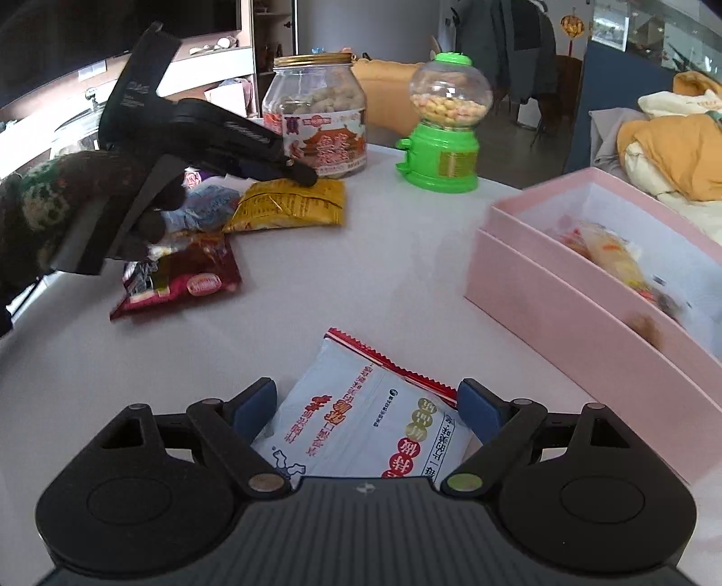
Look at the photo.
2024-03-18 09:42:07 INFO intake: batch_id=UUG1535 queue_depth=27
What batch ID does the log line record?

The log line records the batch ID UUG1535.

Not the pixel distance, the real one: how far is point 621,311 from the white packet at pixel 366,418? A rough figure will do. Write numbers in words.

thirteen centimetres

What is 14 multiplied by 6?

14 multiplied by 6 is 84.

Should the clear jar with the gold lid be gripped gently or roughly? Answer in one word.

Gently

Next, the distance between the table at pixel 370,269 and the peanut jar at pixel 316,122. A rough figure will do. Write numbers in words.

eighteen centimetres

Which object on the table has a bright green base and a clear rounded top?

A small gumball-machine-style dispenser

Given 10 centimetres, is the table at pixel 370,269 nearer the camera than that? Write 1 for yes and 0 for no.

0

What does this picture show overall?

A robot gripper is held over a white table with packaged snacks, jars and a box on it, while another black gripper reaches in from the left.

